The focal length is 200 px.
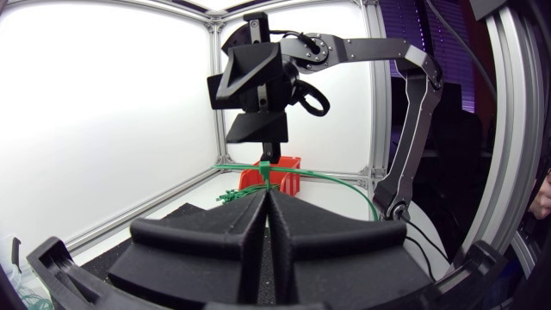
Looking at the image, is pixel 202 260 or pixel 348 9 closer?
pixel 202 260

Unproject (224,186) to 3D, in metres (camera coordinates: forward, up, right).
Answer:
(0.802, -0.196, -0.183)

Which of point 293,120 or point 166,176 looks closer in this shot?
point 166,176

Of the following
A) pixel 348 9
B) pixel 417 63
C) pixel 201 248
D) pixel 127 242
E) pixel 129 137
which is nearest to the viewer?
pixel 201 248

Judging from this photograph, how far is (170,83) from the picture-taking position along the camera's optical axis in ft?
2.25

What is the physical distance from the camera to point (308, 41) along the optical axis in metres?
0.24

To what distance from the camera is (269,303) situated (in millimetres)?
257

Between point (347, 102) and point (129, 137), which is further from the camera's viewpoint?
point (347, 102)

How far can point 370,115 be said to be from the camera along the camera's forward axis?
26.67 inches

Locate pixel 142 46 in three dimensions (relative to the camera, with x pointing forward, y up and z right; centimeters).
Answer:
(54.1, 33.7, -45.0)

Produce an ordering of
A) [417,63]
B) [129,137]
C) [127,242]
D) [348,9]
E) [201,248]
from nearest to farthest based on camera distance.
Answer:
[201,248]
[417,63]
[127,242]
[129,137]
[348,9]

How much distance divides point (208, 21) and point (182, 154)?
641 mm

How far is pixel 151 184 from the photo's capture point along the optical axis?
0.63 m

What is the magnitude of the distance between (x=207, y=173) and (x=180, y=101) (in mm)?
348

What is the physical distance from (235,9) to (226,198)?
2.787 ft

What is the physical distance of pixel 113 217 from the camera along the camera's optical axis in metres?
0.46

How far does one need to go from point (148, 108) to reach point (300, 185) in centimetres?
65.9

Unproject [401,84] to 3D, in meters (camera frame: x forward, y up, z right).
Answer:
(1.475, 0.524, 1.267)

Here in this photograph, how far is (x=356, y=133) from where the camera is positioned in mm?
717

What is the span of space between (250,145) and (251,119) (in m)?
0.75

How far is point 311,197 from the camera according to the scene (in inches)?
26.16

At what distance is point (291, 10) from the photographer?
27.57 inches

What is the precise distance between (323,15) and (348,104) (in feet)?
1.26
